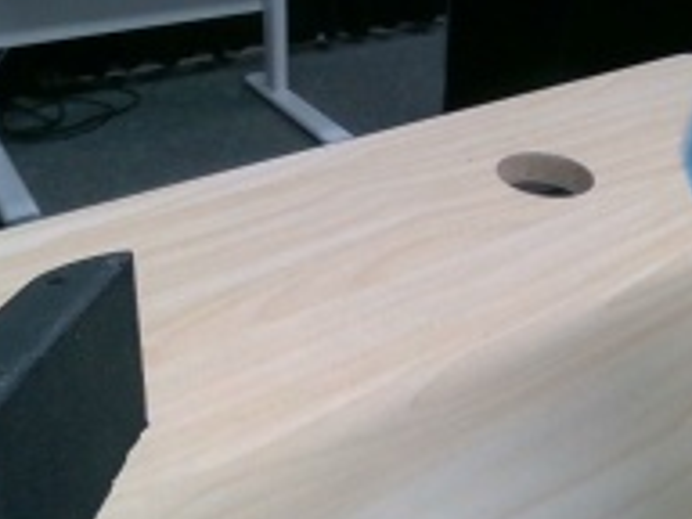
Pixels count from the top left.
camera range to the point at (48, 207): 1.664 m.
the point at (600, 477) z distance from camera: 0.236 m.
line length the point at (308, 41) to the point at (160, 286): 2.294 m.
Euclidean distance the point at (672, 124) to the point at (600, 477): 0.294 m.
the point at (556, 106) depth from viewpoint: 0.478 m.
